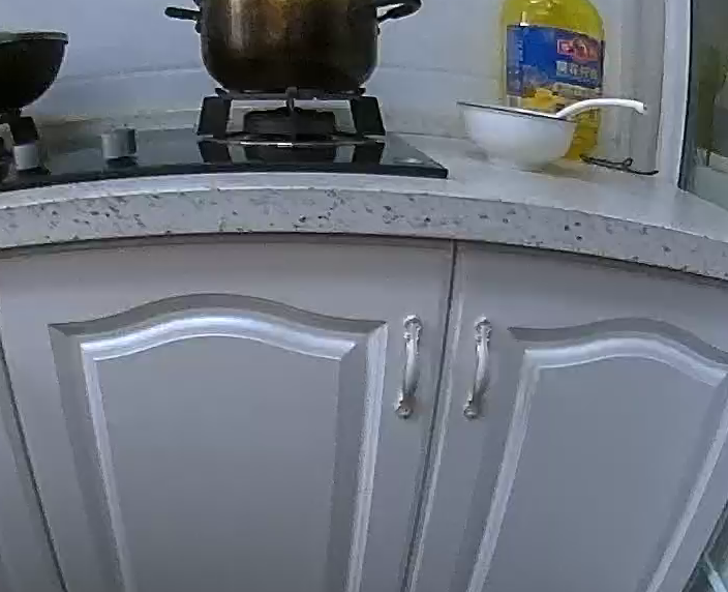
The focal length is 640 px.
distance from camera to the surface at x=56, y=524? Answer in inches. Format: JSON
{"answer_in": 25.9}
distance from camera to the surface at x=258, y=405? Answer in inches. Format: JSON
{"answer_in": 24.9}
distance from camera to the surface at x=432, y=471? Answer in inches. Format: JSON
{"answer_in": 26.9}
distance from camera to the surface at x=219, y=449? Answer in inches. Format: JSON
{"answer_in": 25.3}
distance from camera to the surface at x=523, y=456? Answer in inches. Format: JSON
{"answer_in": 27.0}
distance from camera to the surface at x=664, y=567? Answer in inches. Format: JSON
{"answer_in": 30.9}
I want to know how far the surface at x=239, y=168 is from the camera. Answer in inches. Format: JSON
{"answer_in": 23.6}
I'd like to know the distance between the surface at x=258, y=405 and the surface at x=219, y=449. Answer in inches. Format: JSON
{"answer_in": 2.7}
